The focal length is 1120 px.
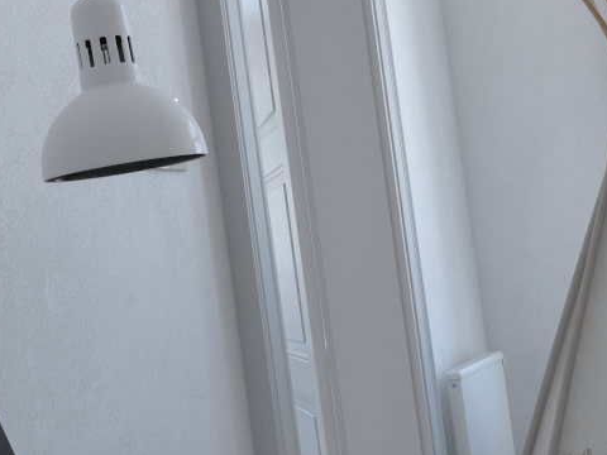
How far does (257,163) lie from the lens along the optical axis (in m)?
2.14

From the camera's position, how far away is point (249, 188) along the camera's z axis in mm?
2096

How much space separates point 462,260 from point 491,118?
481 mm

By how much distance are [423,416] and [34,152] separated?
152 centimetres

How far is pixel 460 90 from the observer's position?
361 centimetres

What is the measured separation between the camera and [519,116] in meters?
3.53

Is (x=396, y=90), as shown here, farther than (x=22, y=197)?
Yes

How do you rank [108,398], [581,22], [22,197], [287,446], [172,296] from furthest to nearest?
[581,22]
[287,446]
[172,296]
[108,398]
[22,197]

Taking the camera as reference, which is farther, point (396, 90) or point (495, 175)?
point (495, 175)

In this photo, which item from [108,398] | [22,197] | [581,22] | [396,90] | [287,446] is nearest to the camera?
[22,197]

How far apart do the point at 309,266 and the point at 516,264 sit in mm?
903

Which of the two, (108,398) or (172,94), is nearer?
(108,398)

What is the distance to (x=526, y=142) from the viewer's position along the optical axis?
11.6ft

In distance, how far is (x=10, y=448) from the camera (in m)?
1.47

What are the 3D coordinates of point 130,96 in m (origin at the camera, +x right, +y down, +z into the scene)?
(-0.20, -0.15, 1.32)

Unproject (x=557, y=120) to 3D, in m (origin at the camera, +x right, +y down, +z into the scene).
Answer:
(0.79, -0.33, 3.48)

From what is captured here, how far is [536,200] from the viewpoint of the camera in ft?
11.5

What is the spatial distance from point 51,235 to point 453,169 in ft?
6.80

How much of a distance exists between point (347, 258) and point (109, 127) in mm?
1659

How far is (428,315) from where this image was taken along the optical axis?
2.93 metres

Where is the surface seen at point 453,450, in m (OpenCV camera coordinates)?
(0.42, 0.63, 3.13)

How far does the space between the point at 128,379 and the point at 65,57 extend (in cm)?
50

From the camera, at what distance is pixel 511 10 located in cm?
354
